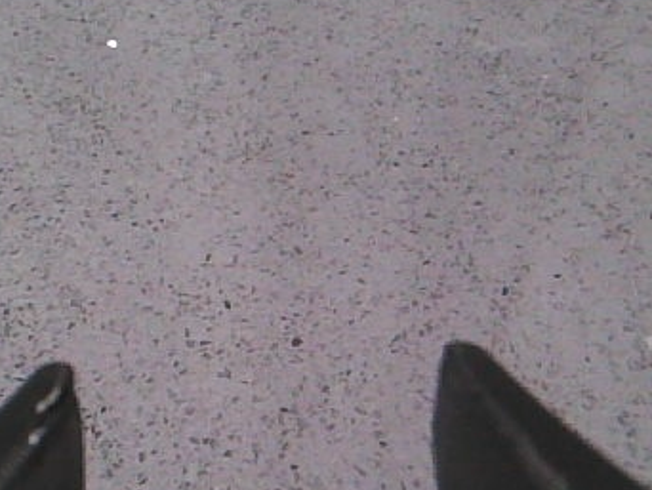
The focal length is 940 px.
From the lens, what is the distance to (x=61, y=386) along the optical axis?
0.104 meters

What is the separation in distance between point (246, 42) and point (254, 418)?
6.96 inches

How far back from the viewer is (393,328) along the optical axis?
31.5 cm

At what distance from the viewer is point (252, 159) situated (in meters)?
0.357

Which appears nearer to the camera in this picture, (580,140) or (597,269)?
(597,269)

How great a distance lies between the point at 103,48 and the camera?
392 mm

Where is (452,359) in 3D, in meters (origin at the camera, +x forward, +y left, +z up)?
(0.113, -0.015, -0.013)

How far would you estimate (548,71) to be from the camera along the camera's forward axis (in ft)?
1.304

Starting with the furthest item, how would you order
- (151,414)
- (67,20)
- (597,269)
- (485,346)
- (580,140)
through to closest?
(67,20)
(580,140)
(597,269)
(485,346)
(151,414)

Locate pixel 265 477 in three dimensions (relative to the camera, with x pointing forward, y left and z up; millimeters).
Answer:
(281, 18, -67)

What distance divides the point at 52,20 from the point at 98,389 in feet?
0.614

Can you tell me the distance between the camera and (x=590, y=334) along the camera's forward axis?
0.319 meters

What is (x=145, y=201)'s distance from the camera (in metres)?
0.342

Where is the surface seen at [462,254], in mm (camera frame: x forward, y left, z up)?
(335, -47, -3)

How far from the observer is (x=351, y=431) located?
0.292m

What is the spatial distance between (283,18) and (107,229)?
0.138 m

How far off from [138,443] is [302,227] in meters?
0.097

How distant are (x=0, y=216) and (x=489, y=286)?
0.175 meters

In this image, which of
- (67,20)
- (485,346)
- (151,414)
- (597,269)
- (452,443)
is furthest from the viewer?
(67,20)

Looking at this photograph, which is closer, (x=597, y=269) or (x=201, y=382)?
(x=201, y=382)

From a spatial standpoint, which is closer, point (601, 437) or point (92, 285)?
point (601, 437)

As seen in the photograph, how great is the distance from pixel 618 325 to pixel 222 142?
15.6 cm

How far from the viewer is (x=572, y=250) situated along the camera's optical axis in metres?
0.339
